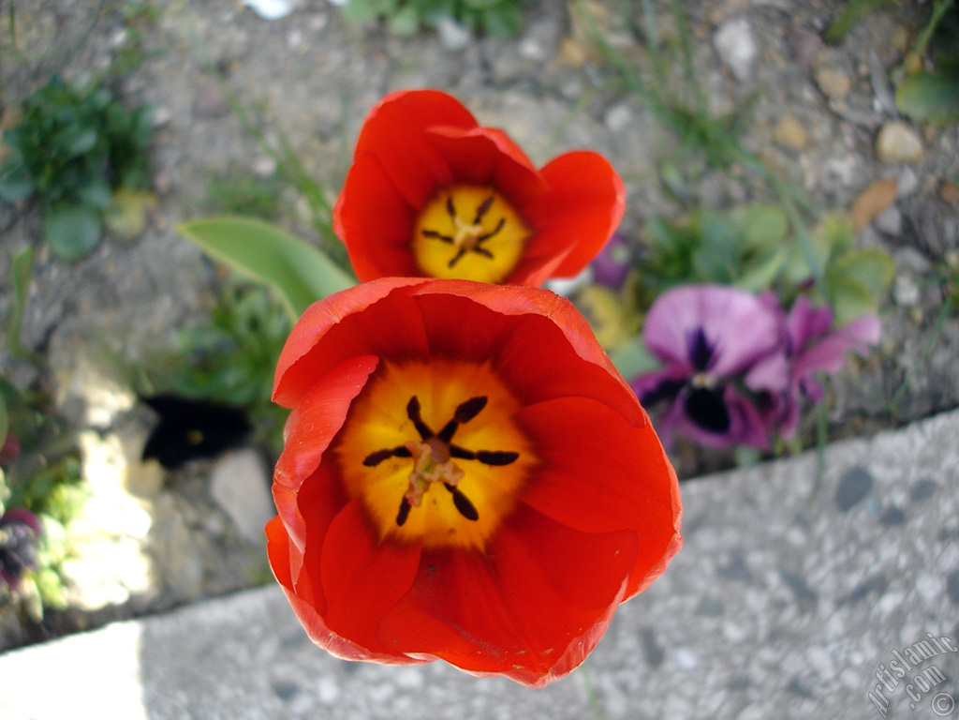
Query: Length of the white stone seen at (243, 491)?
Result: Roughly 2.8 cm
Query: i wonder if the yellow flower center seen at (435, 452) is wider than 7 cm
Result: No
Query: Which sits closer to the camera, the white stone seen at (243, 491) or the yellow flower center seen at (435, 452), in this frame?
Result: The yellow flower center
